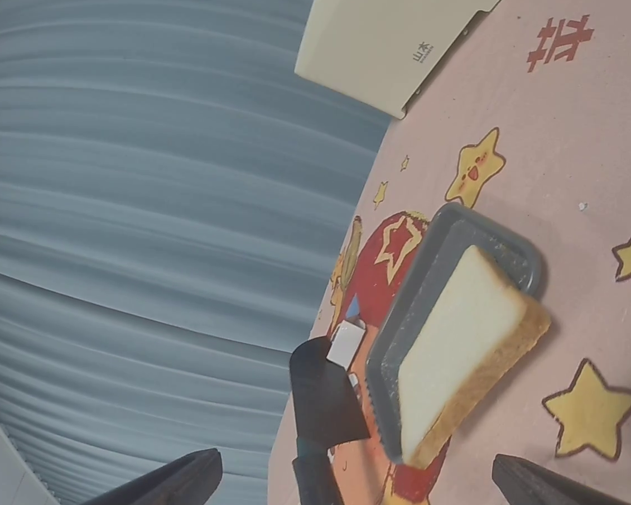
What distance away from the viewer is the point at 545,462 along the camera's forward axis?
68 mm

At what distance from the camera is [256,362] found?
1179 mm

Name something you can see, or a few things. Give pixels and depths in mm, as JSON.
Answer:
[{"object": "bread", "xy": [458, 350], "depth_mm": 107}]

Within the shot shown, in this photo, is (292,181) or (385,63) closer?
(385,63)

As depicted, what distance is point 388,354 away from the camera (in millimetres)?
212

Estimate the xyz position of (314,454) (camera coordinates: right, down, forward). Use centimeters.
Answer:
(-0.4, 14.5, 17.9)

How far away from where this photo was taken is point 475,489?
91mm

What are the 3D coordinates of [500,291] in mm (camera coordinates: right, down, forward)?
(71, 12, 97)

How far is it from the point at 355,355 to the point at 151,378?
1.32m

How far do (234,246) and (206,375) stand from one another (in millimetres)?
633

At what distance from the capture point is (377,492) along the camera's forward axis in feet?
0.54

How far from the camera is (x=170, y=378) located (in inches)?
47.80

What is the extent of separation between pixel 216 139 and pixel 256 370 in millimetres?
914

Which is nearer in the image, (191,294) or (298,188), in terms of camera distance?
(298,188)

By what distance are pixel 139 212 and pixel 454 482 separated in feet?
3.64

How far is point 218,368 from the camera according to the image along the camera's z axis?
1194 millimetres

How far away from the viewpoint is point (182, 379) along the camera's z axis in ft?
4.01

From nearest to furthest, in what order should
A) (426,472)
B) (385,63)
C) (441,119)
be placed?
(426,472) < (441,119) < (385,63)
